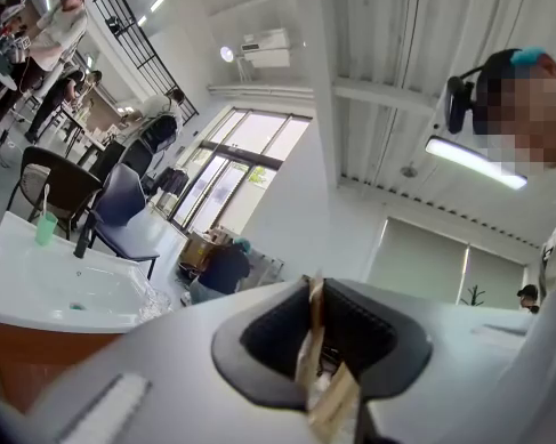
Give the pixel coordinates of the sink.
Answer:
(57,290)

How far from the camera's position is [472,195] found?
5.040 ft

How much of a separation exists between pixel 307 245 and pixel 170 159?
16.874 ft

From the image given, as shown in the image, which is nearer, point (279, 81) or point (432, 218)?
point (432, 218)

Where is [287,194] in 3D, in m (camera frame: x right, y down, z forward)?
(0.175, -0.543, 3.405)

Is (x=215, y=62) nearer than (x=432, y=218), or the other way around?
(x=432, y=218)

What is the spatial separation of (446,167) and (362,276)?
2025 millimetres

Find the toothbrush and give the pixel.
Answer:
(311, 347)

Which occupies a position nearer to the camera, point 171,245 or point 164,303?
point 164,303

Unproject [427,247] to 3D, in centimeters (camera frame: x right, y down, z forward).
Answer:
(256.5, 53.5, 235.0)

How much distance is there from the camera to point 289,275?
9.426ft

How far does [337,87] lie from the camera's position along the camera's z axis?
4.150 ft

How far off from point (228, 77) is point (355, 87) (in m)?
6.219

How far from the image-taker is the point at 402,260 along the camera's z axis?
2445mm

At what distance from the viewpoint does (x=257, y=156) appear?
13.981 ft

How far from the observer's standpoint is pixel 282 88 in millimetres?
4040

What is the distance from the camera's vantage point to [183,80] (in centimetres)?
448.5

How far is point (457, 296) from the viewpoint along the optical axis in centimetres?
193.6

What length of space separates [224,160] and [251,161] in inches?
38.93
